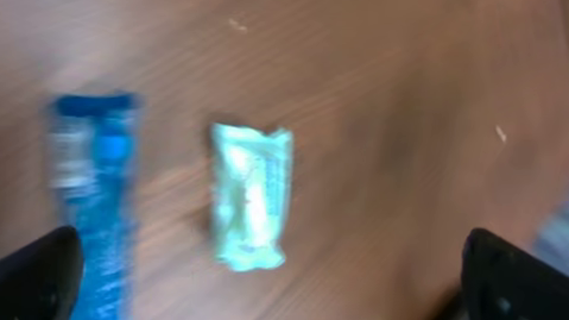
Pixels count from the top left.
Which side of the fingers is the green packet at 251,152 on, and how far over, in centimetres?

left 1.5

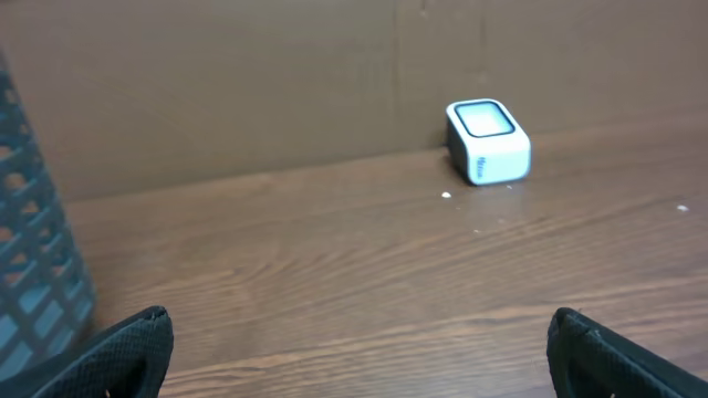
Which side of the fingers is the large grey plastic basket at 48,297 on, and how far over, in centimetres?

left 21.7

